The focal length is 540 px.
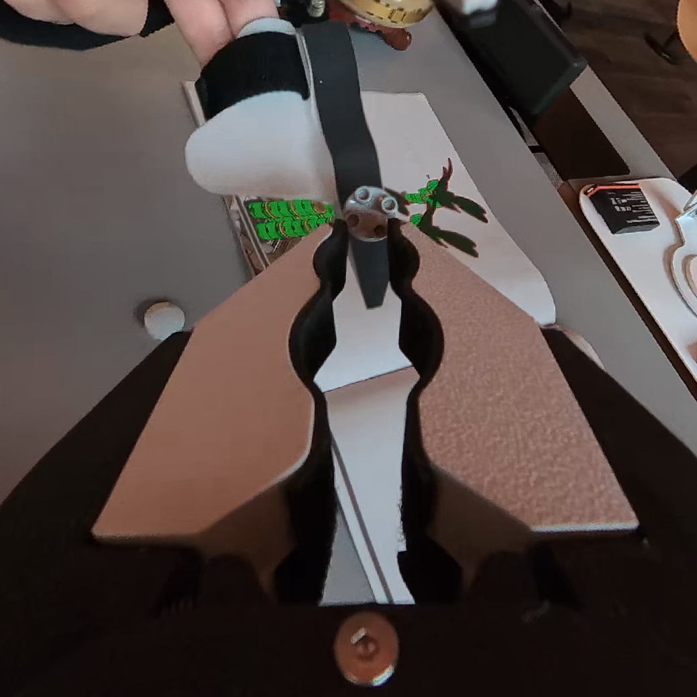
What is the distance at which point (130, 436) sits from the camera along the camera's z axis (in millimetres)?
80

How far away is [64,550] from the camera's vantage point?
68mm

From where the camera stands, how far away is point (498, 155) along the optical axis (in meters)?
0.38

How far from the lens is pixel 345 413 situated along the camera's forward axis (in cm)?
24.7

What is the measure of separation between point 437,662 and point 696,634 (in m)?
0.03

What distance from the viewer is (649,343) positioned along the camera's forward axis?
1.166 ft

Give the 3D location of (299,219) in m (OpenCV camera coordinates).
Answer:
(-0.025, -0.072, 0.283)

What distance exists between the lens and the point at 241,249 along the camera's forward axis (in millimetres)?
264

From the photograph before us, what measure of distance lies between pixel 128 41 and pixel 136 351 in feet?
0.63

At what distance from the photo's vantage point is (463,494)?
0.07 meters

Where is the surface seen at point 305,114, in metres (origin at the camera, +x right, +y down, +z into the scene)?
(-0.014, -0.078, 0.167)

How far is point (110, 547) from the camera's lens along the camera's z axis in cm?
6.8

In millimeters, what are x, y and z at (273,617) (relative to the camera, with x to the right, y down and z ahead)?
(-7, 25, 57)

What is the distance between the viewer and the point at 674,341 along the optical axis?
0.36 metres
